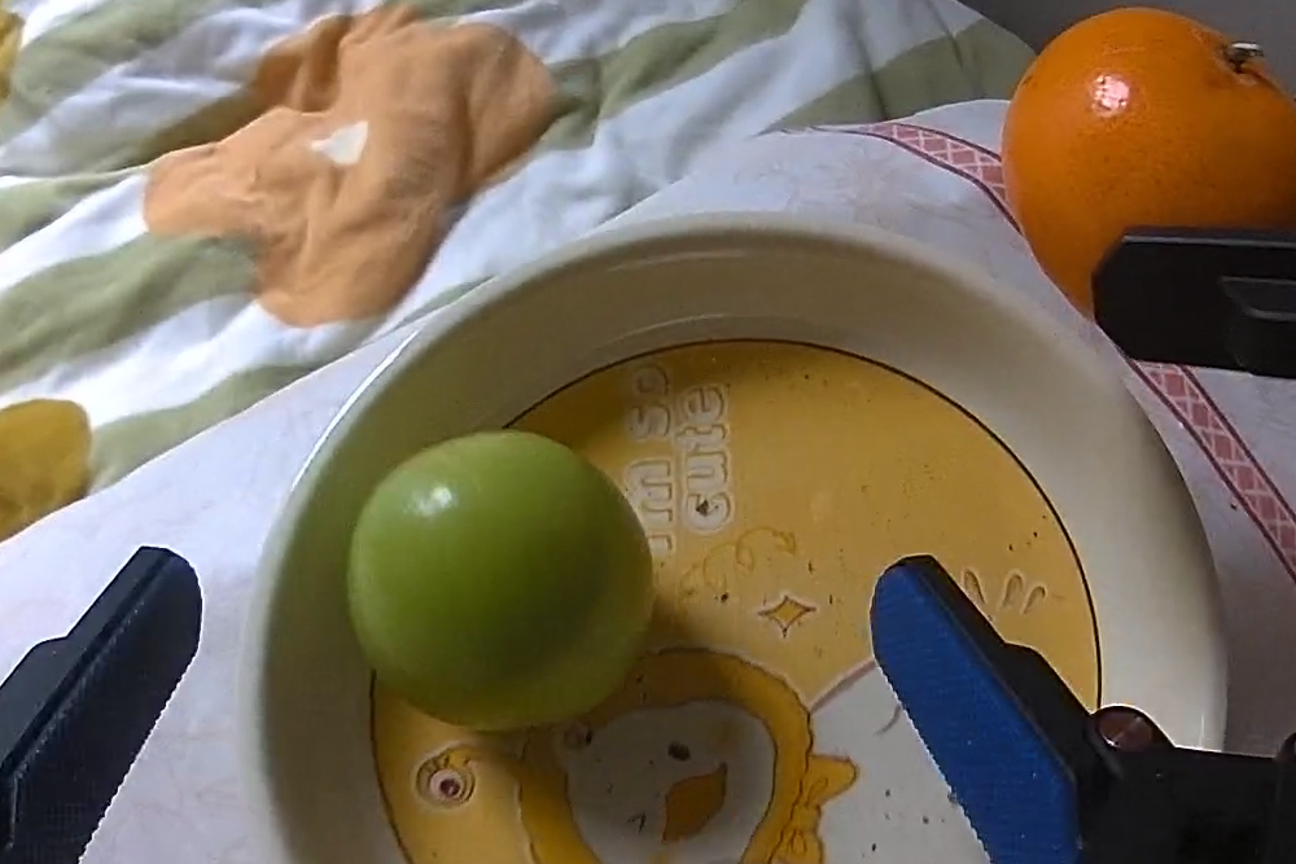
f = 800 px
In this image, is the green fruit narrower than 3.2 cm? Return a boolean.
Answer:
false
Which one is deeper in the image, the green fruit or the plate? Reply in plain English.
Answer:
The plate, I'd say.
